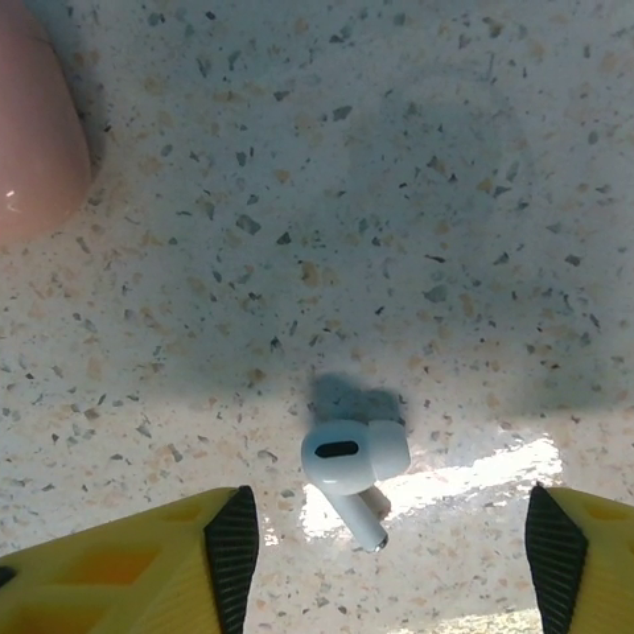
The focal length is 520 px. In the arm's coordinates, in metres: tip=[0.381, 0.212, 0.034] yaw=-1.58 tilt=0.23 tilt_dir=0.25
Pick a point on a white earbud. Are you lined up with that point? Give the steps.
White earbud: at (348, 455)
Spot straight below the gripper: (394, 476)
Offset right in the image ≈ -0.009 m
Offset up in the image ≈ 0.007 m
Image right, in the arm's axes = (cos(yaw), sin(yaw)) = (cos(-1.58), sin(-1.58)) = (-0.009, -1.000)
Image up, in the arm's axes = (-sin(yaw), cos(yaw)) = (1.000, -0.009)
Move = offset right × image right + offset up × image up = -0.009 × (-0.009, -1.000) + 0.007 × (1.000, -0.009) = (0.007, 0.009) m
New position = tip + move = (0.381, 0.212) + (0.007, 0.009) = (0.388, 0.221) m
Length of the move = √(0.007² + 0.009²) = 0.011 m
Lined up (within 0.02 m)? 0.011 < 0.02, so yes
